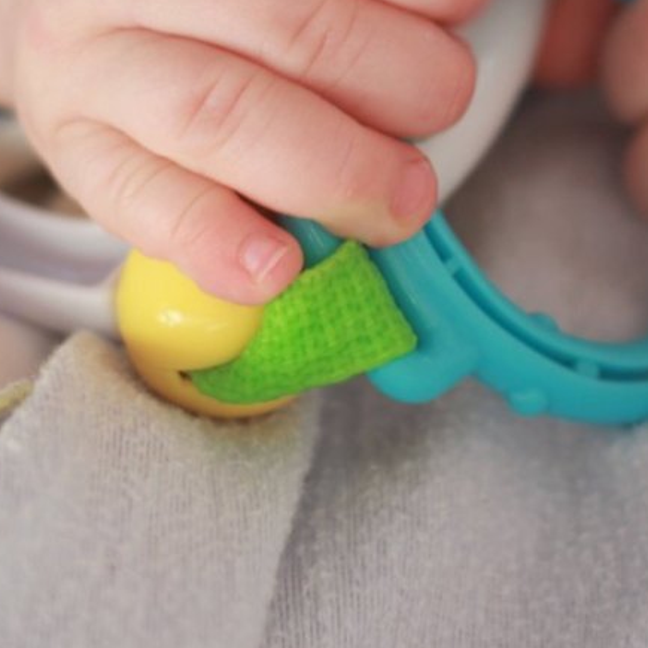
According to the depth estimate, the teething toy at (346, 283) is nine inches from the camera.
